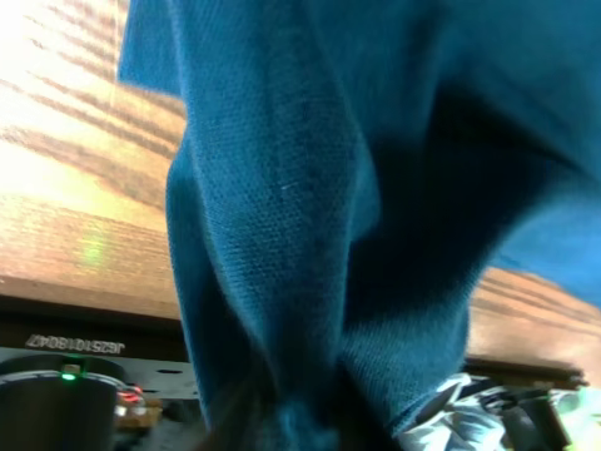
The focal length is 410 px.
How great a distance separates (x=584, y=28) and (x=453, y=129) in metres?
0.047

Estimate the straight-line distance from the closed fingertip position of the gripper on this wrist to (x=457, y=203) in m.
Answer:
0.089

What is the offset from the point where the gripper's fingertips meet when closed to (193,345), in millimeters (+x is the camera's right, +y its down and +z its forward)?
(-30, 0, 22)

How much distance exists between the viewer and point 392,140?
13.8 centimetres

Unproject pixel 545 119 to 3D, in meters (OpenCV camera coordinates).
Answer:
(0.091, -0.039, 0.149)

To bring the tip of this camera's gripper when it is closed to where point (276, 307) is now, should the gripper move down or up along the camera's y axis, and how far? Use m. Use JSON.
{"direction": "up", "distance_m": 0.017}

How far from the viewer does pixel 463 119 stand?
0.144 meters

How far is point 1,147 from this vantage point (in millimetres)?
131

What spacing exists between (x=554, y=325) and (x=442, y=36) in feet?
1.098

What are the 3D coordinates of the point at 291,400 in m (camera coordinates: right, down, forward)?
(-0.002, 0.035, 0.082)

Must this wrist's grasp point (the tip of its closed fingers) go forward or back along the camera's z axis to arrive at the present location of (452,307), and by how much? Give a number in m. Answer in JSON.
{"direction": "forward", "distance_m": 0.026}

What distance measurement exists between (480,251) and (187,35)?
4.35 inches

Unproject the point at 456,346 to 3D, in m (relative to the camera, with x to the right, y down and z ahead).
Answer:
(0.048, 0.037, 0.123)

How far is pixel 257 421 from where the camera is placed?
0.063 meters

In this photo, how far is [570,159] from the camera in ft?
0.546

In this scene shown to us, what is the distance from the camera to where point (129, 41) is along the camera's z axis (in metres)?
0.107

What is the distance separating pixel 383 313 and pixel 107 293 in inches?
6.34

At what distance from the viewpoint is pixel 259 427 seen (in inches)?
2.42

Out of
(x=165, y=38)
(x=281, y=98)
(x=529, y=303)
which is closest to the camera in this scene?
(x=281, y=98)

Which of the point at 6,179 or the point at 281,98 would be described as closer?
the point at 281,98

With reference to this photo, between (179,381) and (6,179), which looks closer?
(6,179)

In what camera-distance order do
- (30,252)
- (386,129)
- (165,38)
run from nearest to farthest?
1. (165,38)
2. (386,129)
3. (30,252)

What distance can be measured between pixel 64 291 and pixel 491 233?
0.200 meters

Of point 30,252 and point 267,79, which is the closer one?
point 267,79

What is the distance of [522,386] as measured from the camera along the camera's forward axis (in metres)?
0.438

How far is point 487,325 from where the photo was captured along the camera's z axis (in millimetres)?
333

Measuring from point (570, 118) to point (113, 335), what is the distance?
0.243 meters
